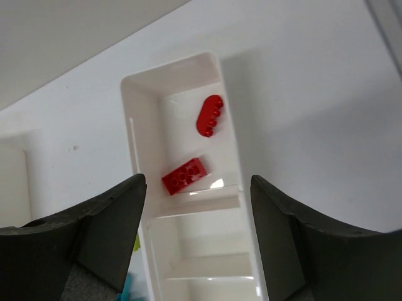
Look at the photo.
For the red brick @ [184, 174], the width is 31 mm.
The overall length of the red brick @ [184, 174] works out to 69 mm.
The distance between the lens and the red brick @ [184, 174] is 376 mm.
